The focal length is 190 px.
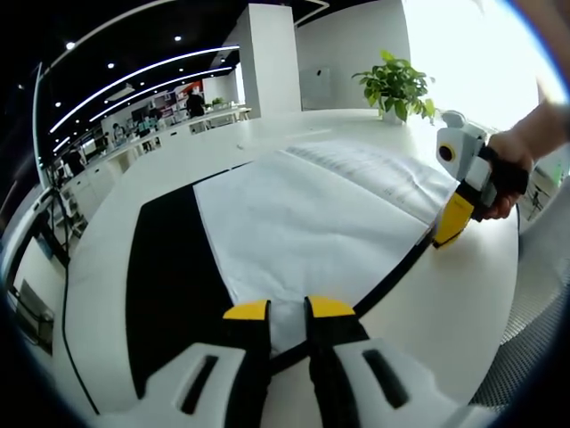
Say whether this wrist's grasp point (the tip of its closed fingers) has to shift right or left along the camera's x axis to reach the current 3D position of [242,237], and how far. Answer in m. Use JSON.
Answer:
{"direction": "left", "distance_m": 0.047}

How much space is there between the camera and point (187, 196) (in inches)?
10.63

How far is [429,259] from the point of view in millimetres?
134

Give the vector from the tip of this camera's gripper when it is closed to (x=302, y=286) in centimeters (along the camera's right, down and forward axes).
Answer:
(0.8, -0.5, 1.5)

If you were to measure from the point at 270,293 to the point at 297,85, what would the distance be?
321.8cm

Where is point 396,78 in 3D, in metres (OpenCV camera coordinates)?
(0.467, -0.574, 0.541)

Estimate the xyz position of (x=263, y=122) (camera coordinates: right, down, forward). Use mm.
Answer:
(-110, -417, 784)

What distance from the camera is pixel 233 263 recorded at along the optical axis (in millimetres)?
155

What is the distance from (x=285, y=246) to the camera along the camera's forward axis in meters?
0.16

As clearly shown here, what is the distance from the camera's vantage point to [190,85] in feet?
14.98

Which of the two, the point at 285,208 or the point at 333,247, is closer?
the point at 333,247

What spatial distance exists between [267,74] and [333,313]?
118.54 inches

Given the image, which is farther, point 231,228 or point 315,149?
point 315,149

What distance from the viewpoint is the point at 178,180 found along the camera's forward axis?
1.102 ft

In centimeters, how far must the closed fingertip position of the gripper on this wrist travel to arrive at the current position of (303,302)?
0.9

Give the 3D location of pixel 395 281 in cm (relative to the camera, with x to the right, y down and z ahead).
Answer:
(8.7, 5.4, 12.5)

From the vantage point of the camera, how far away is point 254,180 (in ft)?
0.91

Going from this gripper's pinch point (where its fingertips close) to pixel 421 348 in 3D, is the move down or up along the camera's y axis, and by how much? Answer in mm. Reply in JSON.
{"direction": "down", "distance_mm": 32}

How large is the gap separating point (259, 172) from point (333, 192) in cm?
13.2

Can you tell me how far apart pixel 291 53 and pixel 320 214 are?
317.6 cm

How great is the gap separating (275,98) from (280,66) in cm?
55.8

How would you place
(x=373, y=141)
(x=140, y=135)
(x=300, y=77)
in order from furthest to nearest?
(x=140, y=135)
(x=300, y=77)
(x=373, y=141)

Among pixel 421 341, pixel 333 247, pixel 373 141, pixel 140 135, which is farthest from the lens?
pixel 140 135

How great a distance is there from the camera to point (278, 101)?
253.3 centimetres

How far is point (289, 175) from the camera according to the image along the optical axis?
0.27m

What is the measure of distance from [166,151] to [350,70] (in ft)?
9.44
